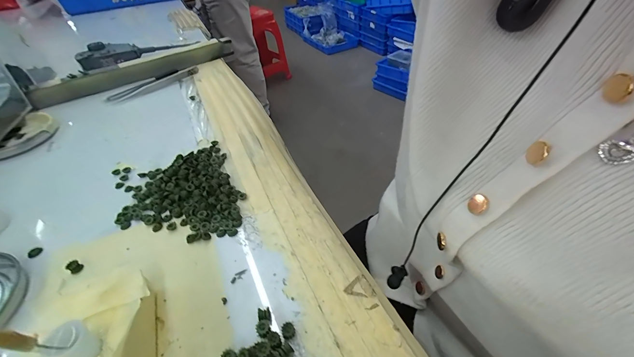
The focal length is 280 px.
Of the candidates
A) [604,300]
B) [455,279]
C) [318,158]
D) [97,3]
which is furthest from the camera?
[318,158]

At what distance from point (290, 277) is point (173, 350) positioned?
7.3 centimetres

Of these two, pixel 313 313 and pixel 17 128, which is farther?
pixel 17 128

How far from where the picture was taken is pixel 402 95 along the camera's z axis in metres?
1.76

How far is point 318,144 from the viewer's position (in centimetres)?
200.3

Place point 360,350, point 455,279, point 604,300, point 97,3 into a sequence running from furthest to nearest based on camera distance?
point 97,3 > point 455,279 > point 360,350 > point 604,300

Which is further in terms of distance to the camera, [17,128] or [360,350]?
[17,128]

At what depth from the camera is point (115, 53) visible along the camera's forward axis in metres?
0.43

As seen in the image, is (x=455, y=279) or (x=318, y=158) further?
(x=318, y=158)

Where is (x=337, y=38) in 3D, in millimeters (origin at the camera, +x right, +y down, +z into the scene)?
(200, -1334, 2637)

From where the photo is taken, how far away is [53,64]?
0.84 meters

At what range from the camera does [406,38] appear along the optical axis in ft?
6.78

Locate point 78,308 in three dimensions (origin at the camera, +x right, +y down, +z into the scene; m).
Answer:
(-0.116, 0.064, 0.135)

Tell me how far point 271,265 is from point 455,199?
0.12 meters

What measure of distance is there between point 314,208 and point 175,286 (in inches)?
4.23

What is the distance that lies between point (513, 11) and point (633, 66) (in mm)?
56

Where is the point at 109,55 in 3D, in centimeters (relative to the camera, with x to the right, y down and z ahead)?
(-32.2, -19.0, 42.8)

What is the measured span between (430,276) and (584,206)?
13.9cm

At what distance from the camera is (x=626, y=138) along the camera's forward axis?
10.6 centimetres

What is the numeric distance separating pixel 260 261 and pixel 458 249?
0.406 ft

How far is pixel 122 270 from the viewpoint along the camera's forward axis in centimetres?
15.1

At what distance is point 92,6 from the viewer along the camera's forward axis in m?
0.79

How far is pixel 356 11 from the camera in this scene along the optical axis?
2.52 metres
